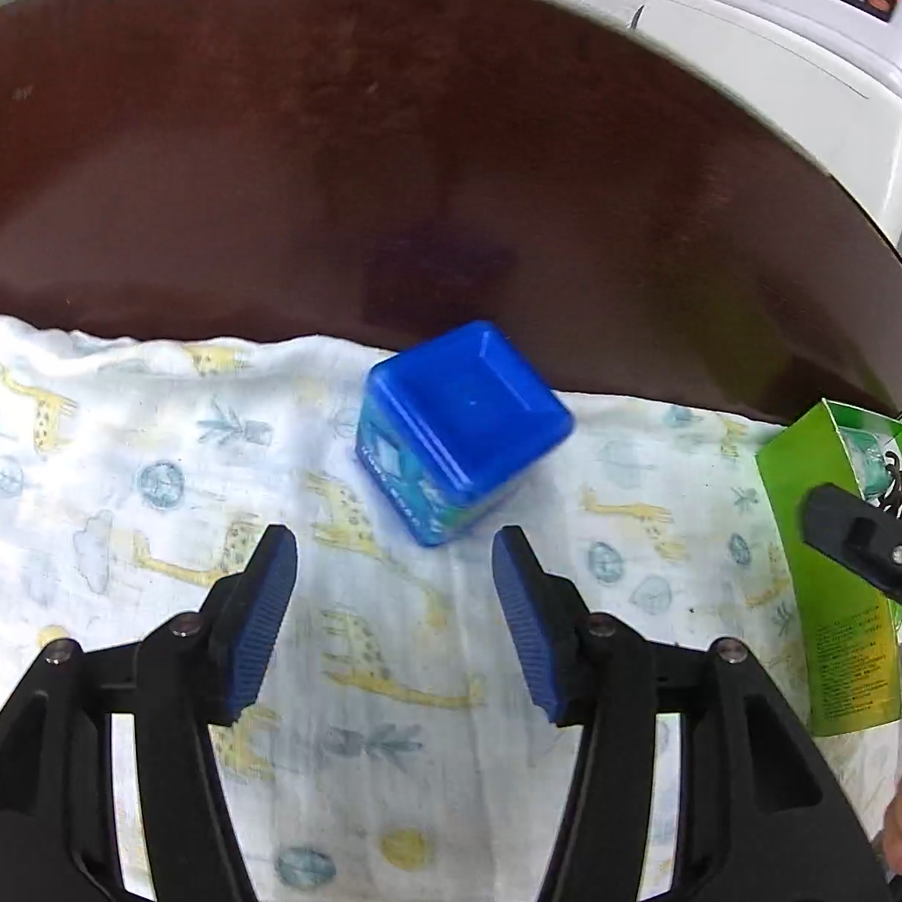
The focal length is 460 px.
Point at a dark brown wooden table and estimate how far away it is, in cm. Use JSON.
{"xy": [325, 156], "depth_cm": 11.6}
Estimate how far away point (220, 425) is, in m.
0.17
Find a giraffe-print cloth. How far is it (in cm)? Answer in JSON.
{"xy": [101, 499], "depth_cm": 14.8}
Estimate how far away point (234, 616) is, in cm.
8.0
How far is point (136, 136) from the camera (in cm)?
10.1
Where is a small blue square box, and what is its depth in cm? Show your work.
Location: (459, 429)
Edge pixels: (393, 356), (504, 490)
Span in pixels = √((504 - 393)² + (490 - 356)²) = 174 px
True span ≈ 5.3 cm
Depth = focal length × true span / span in pixels = 460 × 5.3 / 174 = 14.0 cm
